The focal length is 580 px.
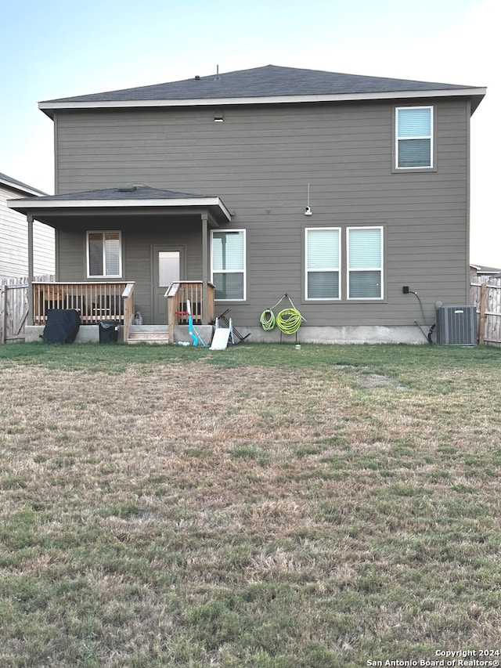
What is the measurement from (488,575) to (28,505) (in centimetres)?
239

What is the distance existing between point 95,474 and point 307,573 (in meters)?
1.81

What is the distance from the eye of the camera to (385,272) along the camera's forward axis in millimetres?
13047

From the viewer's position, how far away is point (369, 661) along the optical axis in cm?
195

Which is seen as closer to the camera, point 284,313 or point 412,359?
point 412,359

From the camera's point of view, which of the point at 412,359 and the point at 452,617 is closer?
the point at 452,617

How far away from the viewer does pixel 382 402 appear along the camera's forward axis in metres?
6.05

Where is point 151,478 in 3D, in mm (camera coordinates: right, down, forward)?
(-640, 930, 3725)

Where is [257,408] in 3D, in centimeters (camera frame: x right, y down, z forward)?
(7, 75, 580)

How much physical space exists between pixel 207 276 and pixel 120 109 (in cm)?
441

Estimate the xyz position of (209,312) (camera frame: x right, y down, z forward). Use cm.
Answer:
(-89, -47, 1242)

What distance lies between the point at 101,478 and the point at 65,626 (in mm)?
1637

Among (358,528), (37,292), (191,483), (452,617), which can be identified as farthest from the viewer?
(37,292)

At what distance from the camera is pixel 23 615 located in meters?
2.17

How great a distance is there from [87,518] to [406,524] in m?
1.69

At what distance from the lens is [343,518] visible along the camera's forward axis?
3.11 metres

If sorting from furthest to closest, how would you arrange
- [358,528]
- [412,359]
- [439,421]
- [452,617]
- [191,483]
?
[412,359]
[439,421]
[191,483]
[358,528]
[452,617]

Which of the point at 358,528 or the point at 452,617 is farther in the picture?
the point at 358,528

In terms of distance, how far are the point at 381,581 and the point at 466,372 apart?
6282 mm

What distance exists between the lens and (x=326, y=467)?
13.0ft

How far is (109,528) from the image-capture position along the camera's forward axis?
295cm

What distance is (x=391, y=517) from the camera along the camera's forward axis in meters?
3.12

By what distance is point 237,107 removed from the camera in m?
13.2
